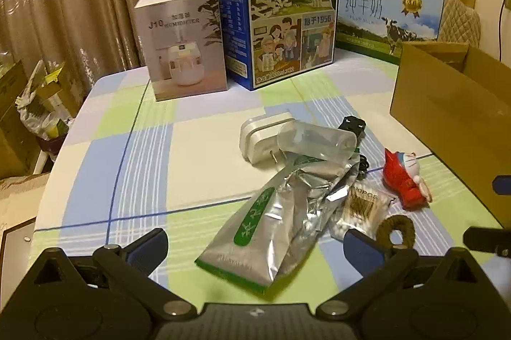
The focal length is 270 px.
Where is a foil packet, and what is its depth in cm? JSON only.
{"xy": [268, 237], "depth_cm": 21.4}
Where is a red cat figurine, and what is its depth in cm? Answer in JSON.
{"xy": [402, 177], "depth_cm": 26.0}
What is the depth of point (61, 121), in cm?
78.4
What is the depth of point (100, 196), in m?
0.298
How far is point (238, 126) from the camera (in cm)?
38.8
